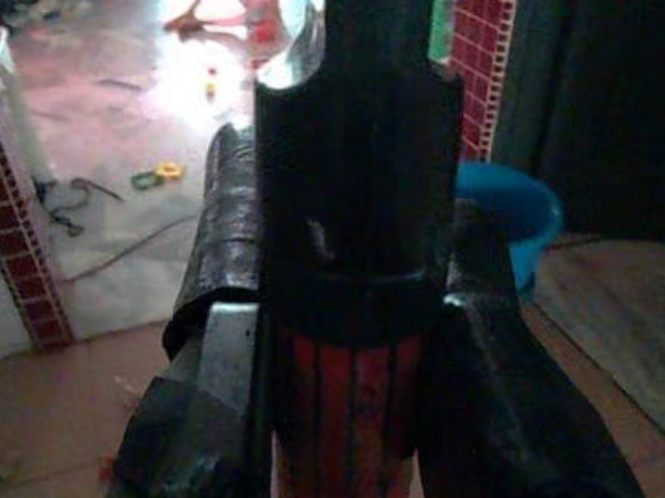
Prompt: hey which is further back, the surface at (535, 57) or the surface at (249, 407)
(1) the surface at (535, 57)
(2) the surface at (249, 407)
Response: 1

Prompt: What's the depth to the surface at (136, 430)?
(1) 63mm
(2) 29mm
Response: 1

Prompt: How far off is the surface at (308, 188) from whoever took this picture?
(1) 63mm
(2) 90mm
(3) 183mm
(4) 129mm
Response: 1

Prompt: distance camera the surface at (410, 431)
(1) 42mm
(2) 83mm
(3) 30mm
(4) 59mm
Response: 2

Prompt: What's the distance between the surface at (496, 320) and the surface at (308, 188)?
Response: 29mm.

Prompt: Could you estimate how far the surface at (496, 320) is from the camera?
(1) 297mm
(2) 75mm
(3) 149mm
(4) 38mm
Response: 2

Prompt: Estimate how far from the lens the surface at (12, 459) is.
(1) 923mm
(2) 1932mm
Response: 1

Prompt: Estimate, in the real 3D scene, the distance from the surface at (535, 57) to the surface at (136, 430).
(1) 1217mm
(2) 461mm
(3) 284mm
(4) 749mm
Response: 1

